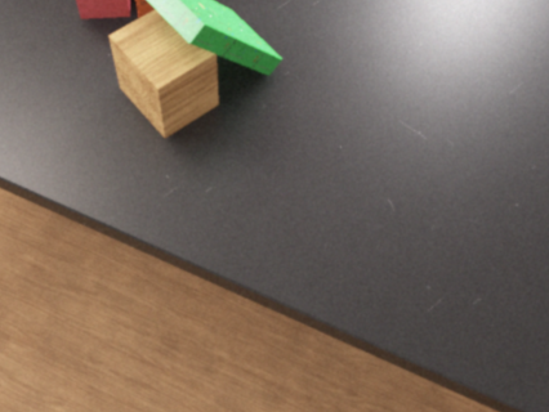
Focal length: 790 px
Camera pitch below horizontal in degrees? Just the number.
62
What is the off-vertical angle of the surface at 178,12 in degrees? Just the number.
52
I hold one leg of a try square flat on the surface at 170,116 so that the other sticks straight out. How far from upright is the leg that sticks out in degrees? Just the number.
90
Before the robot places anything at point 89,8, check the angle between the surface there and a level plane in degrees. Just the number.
90
